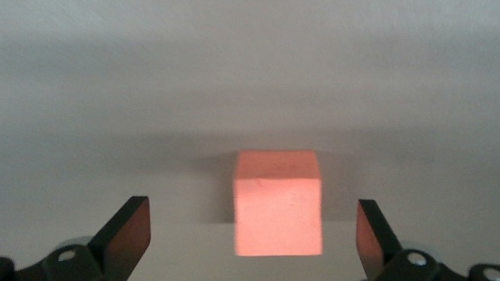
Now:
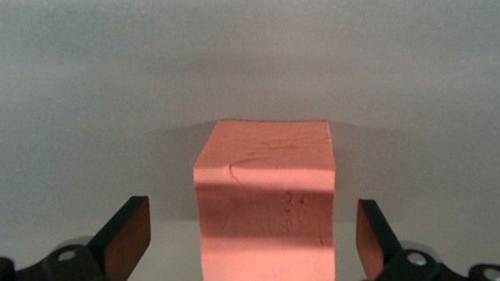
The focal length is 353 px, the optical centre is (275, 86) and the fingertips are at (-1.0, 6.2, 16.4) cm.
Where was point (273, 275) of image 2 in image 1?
[282, 249]
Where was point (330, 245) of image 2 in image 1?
[319, 227]
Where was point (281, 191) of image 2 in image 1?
[289, 192]
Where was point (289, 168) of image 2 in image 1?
[293, 178]
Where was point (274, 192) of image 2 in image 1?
[284, 193]
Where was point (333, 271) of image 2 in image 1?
[320, 244]
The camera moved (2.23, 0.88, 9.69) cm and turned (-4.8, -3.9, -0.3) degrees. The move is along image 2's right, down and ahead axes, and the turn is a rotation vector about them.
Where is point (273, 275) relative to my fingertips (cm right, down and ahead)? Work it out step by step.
Match in image 1: (282, 249)
Lens distortion: small
With the camera's turn undone = (282, 249) rotated by (4.8, 3.9, 0.3) degrees = (305, 215)
Shift in y = 215 - 275 = -60 px
Pixels from centre = 215 - 86 = 129 px
Depth = (focal length · move down - pixels from centre · move ahead) / shift = (353 · 0.88 - 129 · 9.69) / (-60) = (310.64 - 1250.01) / (-60) = -939.37 / (-60) = 15.7 cm
Right of the camera = (x - centre x) · depth / focal length = (273 - 275) · 15.7 / 353 = -0.1 cm
Down from the camera = (y - centre y) · depth / focal length = (275 - 86) · 15.7 / 353 = 8.4 cm
From the fingertips = (right, down, depth) - fingertips = (-0.1, 8.4, 15.7) - (-1.0, 6.2, 16.4) = (0.9, 2.2, -0.7) cm
Between the fingers? no
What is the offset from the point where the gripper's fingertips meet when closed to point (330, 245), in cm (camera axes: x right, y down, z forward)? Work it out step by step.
Match in image 1: (319, 227)
Lens distortion: small
With the camera's turn undone = (319, 227) rotated by (4.8, 3.9, 0.3) degrees = (341, 195)
Shift in y = 195 - 245 = -50 px
Pixels from centre = 195 - 86 = 109 px
Depth = (focal length · move down - pixels from centre · move ahead) / shift = (353 · 0.88 - 109 · 9.69) / (-50) = (310.64 - 1056.21) / (-50) = -745.57 / (-50) = 14.9 cm
Right of the camera = (x - centre x) · depth / focal length = (330 - 275) · 14.9 / 353 = 2.3 cm
Down from the camera = (y - centre y) · depth / focal length = (245 - 86) · 14.9 / 353 = 6.7 cm
From the fingertips = (right, down, depth) - fingertips = (2.3, 6.7, 14.9) - (-1.0, 6.2, 16.4) = (3.3, 0.5, -1.5) cm
Between the fingers? maybe
